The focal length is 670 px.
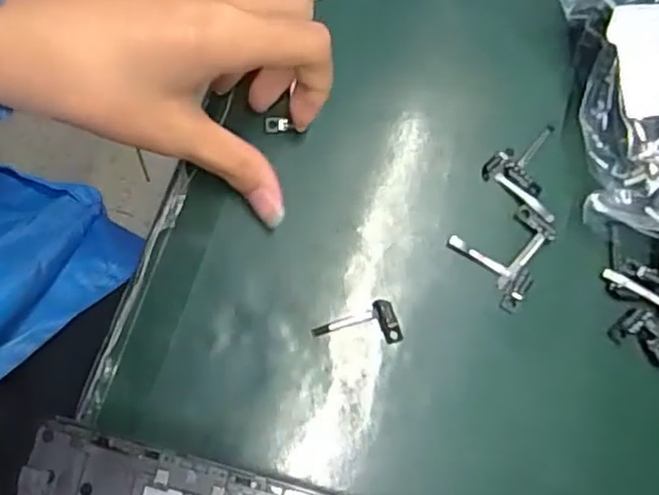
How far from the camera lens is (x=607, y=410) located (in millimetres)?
296

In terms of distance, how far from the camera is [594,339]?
30.3 cm

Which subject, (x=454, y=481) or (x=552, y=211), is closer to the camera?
(x=454, y=481)

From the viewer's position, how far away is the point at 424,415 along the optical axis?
287mm

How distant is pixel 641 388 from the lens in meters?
0.300

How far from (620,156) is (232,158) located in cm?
16.0

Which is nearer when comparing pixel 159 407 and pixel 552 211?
pixel 159 407

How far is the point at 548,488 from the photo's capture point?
0.929 ft

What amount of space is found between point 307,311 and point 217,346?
1.60 inches

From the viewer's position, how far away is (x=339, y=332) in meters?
0.288

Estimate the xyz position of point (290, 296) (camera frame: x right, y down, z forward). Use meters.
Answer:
(-0.018, 0.020, 0.287)

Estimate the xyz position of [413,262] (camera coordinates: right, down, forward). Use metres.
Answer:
(0.033, 0.006, 0.300)

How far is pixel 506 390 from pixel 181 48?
0.616ft

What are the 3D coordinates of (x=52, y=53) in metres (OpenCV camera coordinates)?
(-0.102, -0.071, 0.228)

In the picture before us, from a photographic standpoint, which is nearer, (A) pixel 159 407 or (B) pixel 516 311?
(A) pixel 159 407

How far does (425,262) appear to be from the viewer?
0.301 m

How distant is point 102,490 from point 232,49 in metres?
0.168

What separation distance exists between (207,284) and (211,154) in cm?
5.6

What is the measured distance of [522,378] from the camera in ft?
0.969

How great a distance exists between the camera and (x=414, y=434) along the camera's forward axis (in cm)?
28.4
